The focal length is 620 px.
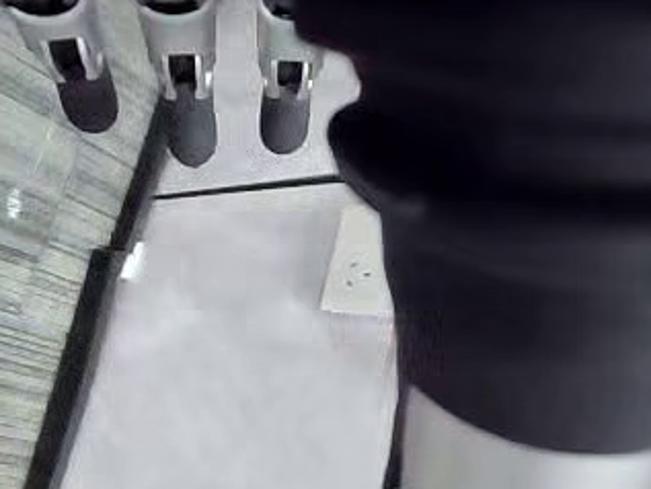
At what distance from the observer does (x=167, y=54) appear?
0.141 metres

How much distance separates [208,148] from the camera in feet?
0.575

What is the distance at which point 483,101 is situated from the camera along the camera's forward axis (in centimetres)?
5.9

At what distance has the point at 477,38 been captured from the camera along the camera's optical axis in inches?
2.20

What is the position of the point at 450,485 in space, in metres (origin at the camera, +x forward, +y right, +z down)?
(0.081, 0.015, 0.030)

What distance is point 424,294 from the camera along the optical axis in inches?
2.86

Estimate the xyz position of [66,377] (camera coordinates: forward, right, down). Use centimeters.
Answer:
(56.4, -24.3, 12.5)

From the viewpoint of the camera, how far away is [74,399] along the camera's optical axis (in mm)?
562

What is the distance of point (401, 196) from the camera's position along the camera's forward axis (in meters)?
0.067

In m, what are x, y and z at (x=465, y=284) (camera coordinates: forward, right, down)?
(0.068, 0.015, 0.004)

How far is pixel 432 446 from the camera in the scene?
3.21 inches

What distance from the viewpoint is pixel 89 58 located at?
5.42 inches
